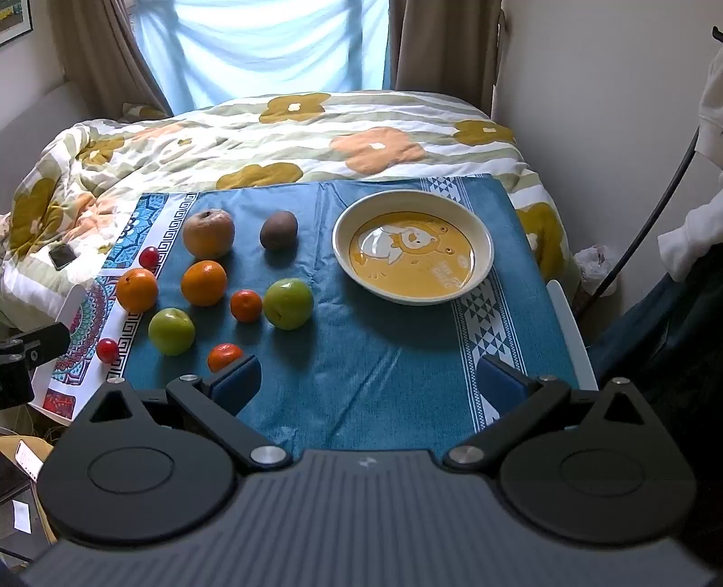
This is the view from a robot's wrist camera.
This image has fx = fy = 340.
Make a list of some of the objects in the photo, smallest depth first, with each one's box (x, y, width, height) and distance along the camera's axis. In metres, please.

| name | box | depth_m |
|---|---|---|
| orange fruit | [207, 343, 36, 30] | 0.300 |
| red cherry tomato | [96, 338, 23, 26] | 0.303 |
| green apple | [148, 308, 47, 48] | 0.304 |
| blue tablecloth | [123, 176, 453, 279] | 0.323 |
| green apple | [263, 278, 51, 52] | 0.329 |
| orange fruit | [115, 268, 43, 46] | 0.338 |
| orange fruit | [230, 290, 33, 33] | 0.344 |
| orange fruit | [181, 261, 46, 46] | 0.350 |
| red apple | [182, 209, 53, 51] | 0.385 |
| red cherry tomato | [139, 247, 21, 24] | 0.404 |
| yellow bowl | [332, 190, 162, 115] | 0.452 |
| white plastic bag | [574, 245, 44, 52] | 0.772 |
| floral blanket | [0, 91, 569, 239] | 1.092 |
| brown curtain | [390, 0, 111, 115] | 1.236 |

